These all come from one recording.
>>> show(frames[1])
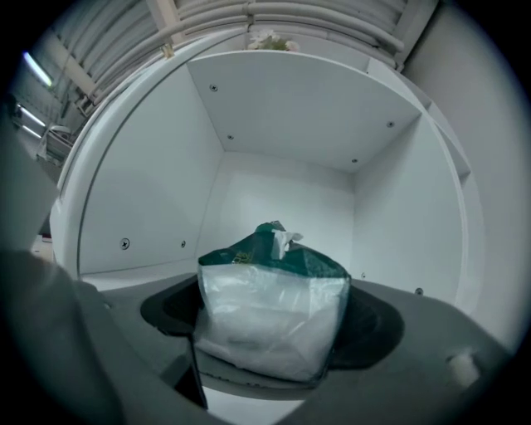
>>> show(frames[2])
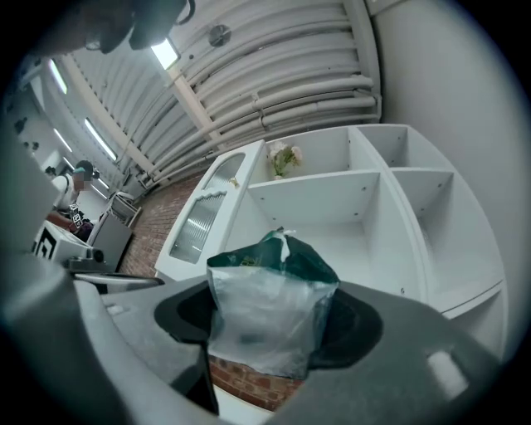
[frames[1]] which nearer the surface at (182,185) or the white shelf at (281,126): The surface at (182,185)
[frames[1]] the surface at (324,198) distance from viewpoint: 33.3 cm
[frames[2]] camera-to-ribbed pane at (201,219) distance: 39.6 cm
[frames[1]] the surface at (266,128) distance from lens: 25.6 cm
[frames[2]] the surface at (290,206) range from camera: 45.2 cm
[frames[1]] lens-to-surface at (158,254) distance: 15.9 cm
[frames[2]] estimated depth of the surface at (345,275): 35.5 cm
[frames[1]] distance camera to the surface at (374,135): 19.7 cm
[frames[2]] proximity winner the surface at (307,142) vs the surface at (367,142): The surface at (367,142)
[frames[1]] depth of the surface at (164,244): 17.3 cm
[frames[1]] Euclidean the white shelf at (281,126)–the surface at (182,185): 23.6 cm
